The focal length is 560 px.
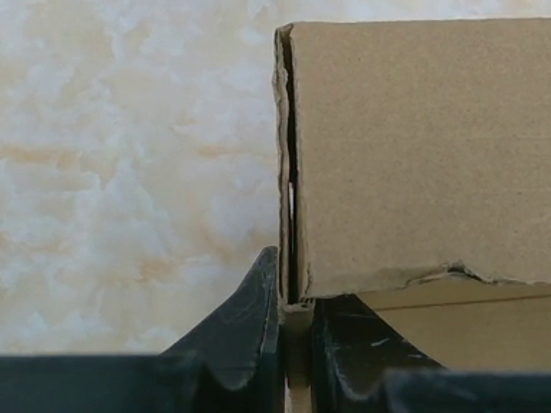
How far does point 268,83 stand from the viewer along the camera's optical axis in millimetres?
328

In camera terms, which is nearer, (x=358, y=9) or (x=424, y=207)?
(x=424, y=207)

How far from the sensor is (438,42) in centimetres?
10.3

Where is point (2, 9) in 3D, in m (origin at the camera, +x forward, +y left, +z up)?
(0.353, 0.172, 0.125)

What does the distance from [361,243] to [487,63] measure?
43mm

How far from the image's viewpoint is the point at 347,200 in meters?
0.09

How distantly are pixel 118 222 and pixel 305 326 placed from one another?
209 millimetres

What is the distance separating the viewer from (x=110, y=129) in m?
0.32

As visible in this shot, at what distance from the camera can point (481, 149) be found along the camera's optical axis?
0.303 ft

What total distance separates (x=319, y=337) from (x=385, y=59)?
5.1 cm

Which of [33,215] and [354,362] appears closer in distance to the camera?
[354,362]

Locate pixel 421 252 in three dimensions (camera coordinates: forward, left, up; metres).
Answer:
(0.085, -0.022, -0.007)

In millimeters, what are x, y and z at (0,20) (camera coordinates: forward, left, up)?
(349, 171, 116)

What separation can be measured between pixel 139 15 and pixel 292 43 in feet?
0.91

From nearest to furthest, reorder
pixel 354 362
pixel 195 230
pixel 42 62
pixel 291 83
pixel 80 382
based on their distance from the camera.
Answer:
pixel 80 382, pixel 354 362, pixel 291 83, pixel 195 230, pixel 42 62

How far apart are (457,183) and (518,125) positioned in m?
0.02

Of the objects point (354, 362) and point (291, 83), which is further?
point (291, 83)

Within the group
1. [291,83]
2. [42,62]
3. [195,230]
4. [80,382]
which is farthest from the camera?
[42,62]

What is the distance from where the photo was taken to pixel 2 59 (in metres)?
0.34

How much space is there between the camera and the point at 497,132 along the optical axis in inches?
3.69

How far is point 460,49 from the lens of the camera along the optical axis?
0.10 m

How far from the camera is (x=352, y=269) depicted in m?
0.09

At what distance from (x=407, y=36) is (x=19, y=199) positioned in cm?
25.2
